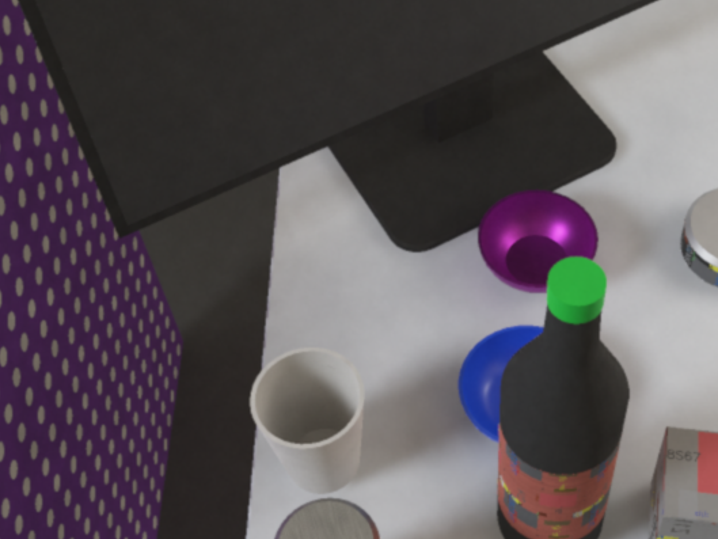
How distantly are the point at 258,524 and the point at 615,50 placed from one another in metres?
0.546

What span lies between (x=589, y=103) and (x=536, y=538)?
434mm

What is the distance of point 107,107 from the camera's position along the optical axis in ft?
2.704

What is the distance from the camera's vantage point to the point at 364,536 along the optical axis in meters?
0.730

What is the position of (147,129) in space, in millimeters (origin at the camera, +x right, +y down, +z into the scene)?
(-148, -98, 856)

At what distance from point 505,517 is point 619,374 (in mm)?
177

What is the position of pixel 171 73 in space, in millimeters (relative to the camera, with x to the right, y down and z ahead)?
(-126, -132, 828)

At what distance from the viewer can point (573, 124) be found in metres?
1.045

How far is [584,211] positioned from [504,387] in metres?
0.299

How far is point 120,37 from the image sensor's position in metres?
0.784

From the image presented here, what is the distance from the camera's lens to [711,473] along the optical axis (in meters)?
0.764

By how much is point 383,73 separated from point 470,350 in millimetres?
223

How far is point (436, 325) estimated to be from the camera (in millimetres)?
953

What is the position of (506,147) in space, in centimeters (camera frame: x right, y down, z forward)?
(12.8, -10.6, 103.6)

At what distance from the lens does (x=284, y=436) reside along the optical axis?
87.9 centimetres

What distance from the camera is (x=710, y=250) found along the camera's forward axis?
0.929 metres

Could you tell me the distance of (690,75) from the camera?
1.079 meters
